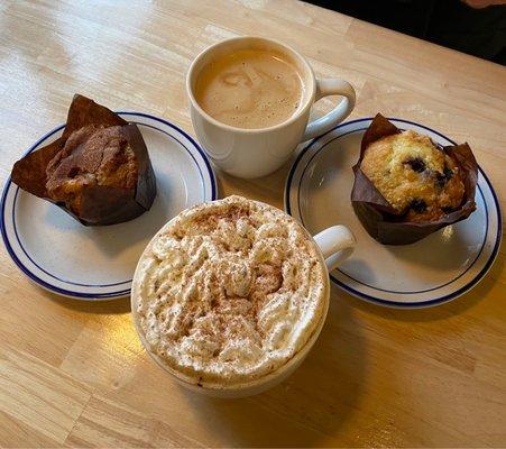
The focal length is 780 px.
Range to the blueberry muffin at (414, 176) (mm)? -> Approximately 557 mm
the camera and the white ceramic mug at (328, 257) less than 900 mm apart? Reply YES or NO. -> YES
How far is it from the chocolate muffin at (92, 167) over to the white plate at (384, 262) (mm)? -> Approximately 217 mm
